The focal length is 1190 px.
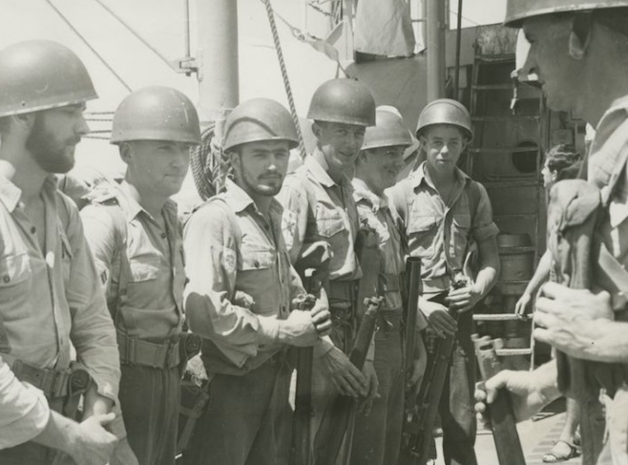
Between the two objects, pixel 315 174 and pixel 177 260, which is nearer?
pixel 177 260

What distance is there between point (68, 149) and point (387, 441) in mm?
3364

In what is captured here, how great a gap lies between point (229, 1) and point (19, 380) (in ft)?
18.0

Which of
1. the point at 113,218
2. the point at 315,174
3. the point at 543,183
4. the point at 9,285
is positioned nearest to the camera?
the point at 9,285

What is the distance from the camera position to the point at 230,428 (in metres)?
5.42

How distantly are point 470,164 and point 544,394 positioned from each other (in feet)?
29.1

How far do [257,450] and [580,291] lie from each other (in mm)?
2959

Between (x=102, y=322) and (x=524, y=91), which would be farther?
(x=524, y=91)

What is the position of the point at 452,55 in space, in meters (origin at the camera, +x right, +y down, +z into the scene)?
(1.59, -2.02, 13.61)

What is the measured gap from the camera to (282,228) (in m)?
6.03

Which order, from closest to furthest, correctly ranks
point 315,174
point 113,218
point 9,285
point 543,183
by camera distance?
point 9,285
point 113,218
point 315,174
point 543,183

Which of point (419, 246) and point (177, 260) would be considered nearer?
point (177, 260)

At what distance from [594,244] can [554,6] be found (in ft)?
2.09

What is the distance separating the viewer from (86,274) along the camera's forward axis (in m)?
4.21

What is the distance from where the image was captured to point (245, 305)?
5462 mm

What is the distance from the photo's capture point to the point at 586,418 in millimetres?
3233

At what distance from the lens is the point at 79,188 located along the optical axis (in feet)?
17.7

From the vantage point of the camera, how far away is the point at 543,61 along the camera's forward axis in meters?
3.18

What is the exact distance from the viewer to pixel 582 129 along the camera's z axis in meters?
10.9

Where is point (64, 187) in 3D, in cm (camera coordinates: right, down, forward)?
(-113, -20, 542)

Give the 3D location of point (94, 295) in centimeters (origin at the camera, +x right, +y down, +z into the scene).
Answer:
(-78, 22, 423)

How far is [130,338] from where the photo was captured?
4881 millimetres

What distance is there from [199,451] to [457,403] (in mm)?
2465
